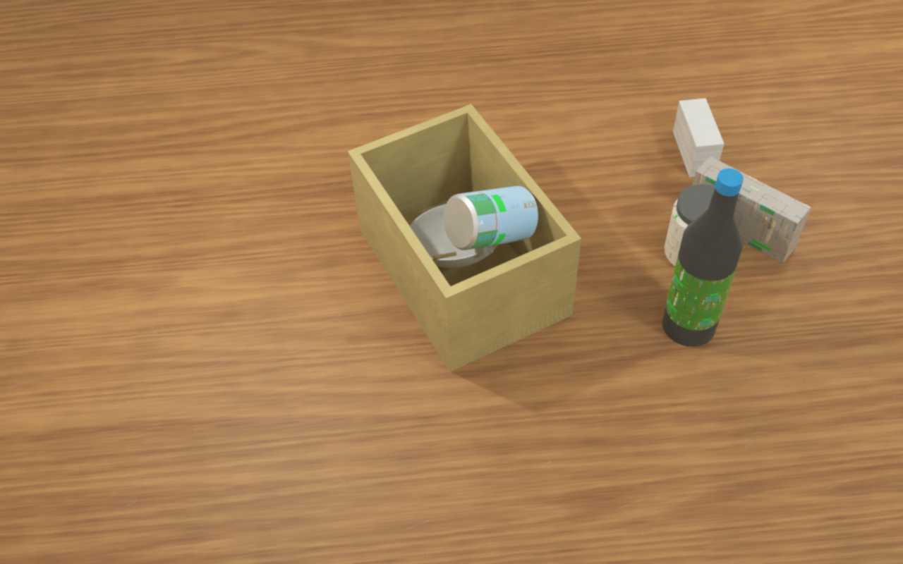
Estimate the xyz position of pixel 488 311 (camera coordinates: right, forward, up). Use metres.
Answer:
(0.049, 1.288, -0.039)

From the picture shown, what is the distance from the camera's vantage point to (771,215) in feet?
4.611

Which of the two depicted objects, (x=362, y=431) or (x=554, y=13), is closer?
(x=362, y=431)

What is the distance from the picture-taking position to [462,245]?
4.177ft

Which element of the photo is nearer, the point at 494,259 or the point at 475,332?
the point at 475,332

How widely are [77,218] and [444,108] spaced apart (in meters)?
0.631

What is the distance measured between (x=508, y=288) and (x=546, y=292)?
0.254 feet

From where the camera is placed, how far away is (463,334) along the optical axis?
1.300m

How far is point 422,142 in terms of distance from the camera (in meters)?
1.426

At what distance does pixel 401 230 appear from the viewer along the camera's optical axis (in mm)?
1289

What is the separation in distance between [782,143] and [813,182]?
94 millimetres

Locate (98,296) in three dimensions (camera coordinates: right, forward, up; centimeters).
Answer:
(-52.7, 145.1, -2.2)

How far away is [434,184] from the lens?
1.507 m

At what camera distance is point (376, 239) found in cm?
144.1

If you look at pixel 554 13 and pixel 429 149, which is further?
pixel 554 13

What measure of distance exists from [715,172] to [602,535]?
1.887ft

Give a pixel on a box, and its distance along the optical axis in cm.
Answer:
[762,213], 141.5 cm

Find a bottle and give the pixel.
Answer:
[705, 266]

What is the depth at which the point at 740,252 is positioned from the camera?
1229 millimetres
